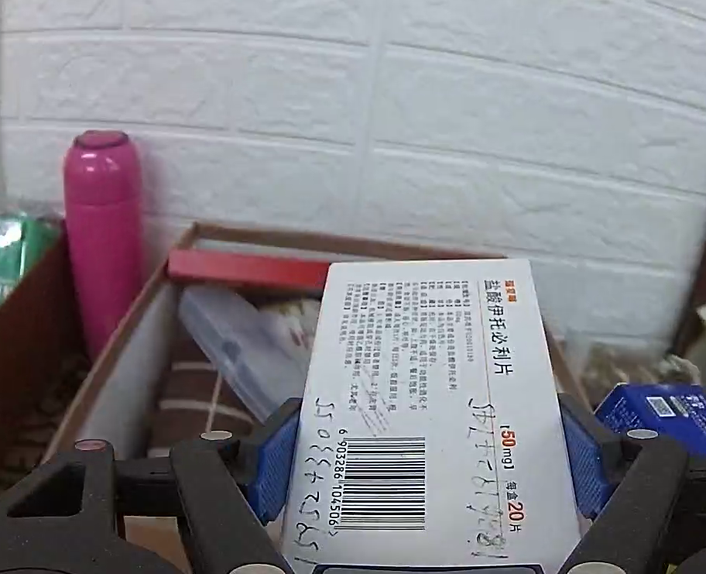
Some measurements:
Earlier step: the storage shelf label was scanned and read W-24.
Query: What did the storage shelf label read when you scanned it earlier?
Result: W-24
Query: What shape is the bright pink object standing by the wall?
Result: Tall and cylindrical
Query: Please report the distance between the lens and the white box @ (431, 389). Give it in cm.
Result: 13.8 centimetres.
Query: Tell me the distance from the viewpoint to the carton @ (149, 358). Give it in cm.
Result: 36.0 centimetres.
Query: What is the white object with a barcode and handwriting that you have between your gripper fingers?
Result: It's a medicine box with Chinese text on it.
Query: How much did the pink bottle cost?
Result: I can't tell the pink bottle's price from the photo.
